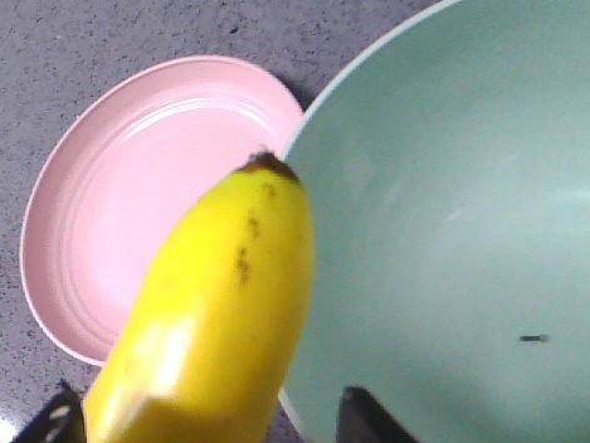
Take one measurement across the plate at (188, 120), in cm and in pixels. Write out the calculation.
Real span ≈ 19.2 cm
Edge pixels: (31, 309), (242, 60)
Span in pixels = √((242 − 31)² + (309 − 60)²) = 326 px
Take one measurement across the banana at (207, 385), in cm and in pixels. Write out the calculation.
Real span ≈ 3.8 cm
Edge pixels: (117, 341), (271, 416)
Span in pixels = √((271 − 117)² + (416 − 341)²) = 171 px
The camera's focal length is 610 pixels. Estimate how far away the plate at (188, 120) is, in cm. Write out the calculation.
Distance from the camera = focal length × real span / span in pixels = 610 × 19.2 / 326 = 35.9 cm
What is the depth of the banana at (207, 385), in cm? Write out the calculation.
Distance from the camera = focal length × real span / span in pixels = 610 × 3.8 / 171 = 13.6 cm
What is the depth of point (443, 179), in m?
0.27
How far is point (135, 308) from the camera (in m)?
0.14
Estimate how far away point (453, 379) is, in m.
0.25
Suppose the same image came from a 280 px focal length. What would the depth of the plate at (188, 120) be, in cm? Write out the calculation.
Distance from the camera = focal length × real span / span in pixels = 280 × 19.2 / 326 = 16.5 cm
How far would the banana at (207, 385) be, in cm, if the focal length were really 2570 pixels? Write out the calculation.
Distance from the camera = focal length × real span / span in pixels = 2570 × 3.8 / 171 = 57.1 cm
